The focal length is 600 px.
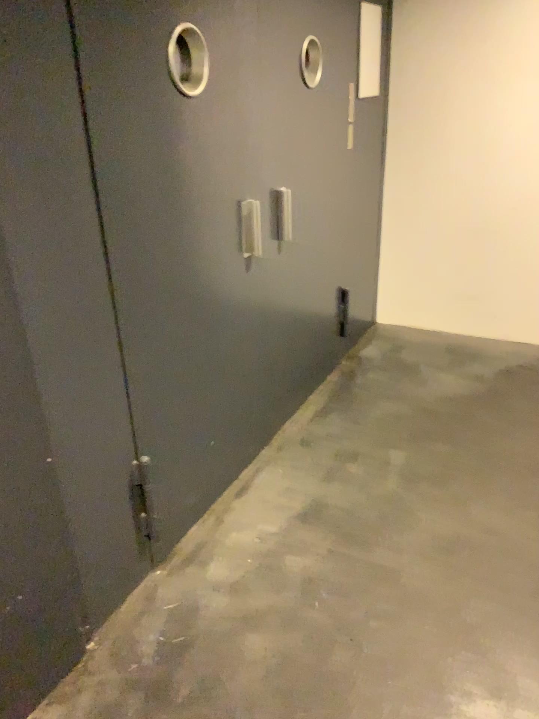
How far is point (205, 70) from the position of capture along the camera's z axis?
6.05 ft

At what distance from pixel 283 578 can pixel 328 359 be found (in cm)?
158

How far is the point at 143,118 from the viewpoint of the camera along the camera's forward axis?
162 centimetres

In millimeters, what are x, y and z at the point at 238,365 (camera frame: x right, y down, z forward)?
(-119, 54, 2402)

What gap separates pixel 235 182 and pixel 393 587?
1463 millimetres

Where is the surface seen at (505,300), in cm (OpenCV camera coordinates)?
(140, -30, 353)

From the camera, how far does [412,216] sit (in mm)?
3619

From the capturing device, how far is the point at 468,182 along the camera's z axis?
11.1 feet

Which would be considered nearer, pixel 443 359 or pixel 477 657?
pixel 477 657

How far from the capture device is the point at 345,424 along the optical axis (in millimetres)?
2832

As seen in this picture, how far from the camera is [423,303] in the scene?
3801 millimetres

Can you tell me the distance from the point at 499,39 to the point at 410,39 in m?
0.46

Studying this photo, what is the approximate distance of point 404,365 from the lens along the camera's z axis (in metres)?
3.38

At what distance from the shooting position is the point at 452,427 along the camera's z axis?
2.77 meters

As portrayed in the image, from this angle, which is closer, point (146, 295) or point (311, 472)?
point (146, 295)

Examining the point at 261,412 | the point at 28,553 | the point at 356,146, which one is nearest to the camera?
the point at 28,553

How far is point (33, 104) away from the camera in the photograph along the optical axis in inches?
51.2

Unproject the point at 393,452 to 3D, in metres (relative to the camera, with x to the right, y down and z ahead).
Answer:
(0.54, 0.44, 2.61)

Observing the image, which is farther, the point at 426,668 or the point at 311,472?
the point at 311,472

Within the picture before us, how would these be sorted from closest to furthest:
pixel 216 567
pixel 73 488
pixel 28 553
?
pixel 28 553 < pixel 73 488 < pixel 216 567

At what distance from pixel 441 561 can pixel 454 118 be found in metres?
2.41

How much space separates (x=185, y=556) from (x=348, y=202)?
204 cm

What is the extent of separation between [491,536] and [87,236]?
166 centimetres
